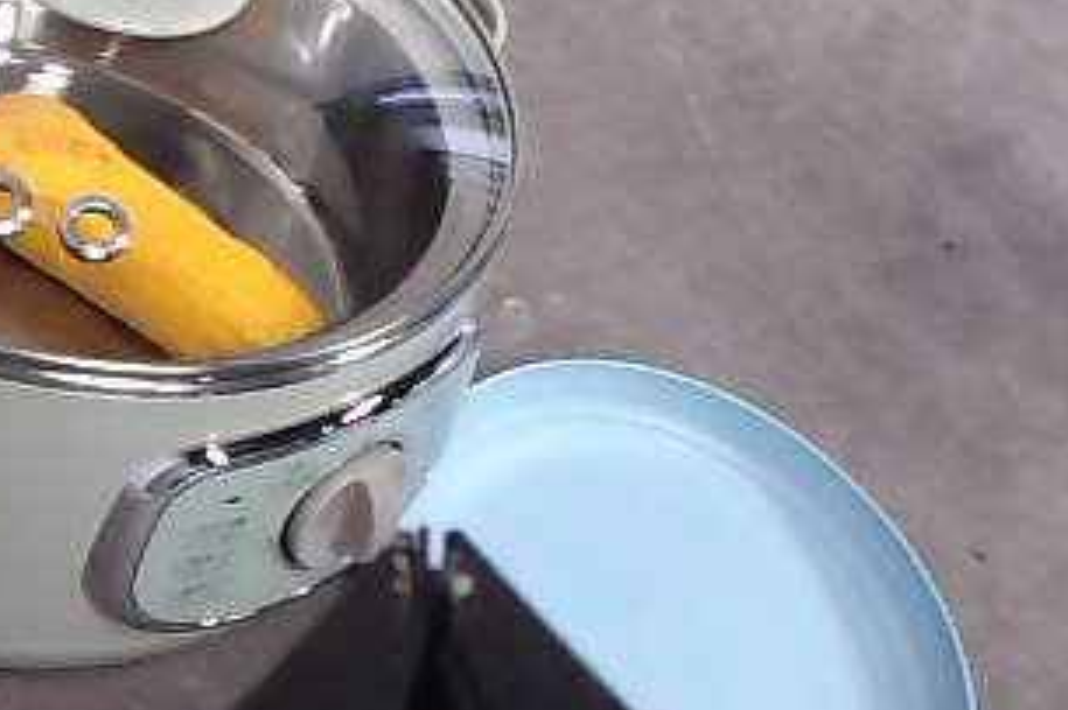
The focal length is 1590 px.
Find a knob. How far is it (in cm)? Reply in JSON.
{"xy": [344, 522], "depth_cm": 40.5}
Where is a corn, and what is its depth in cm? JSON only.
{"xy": [197, 288], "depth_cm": 45.2}
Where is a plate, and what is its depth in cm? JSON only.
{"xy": [670, 526], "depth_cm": 55.2}
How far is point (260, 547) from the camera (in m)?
0.398
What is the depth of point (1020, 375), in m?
0.686
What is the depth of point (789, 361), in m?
0.642
